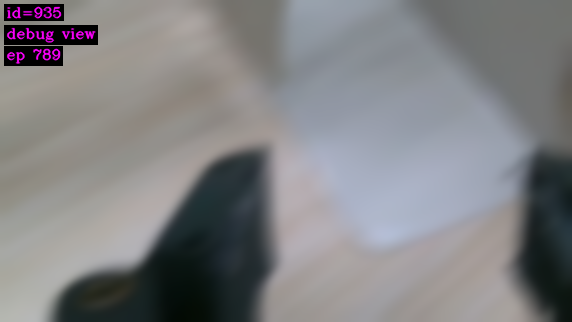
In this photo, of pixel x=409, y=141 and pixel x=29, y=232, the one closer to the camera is pixel x=29, y=232.
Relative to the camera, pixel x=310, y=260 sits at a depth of 17.9 cm.
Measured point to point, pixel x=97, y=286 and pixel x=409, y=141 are 15.7 cm apart.
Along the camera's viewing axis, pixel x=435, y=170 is 20.3 cm out.
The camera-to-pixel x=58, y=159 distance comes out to 20.1 cm.
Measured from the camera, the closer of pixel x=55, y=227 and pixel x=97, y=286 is pixel x=97, y=286.
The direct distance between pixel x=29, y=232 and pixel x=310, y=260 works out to 8.7 cm.
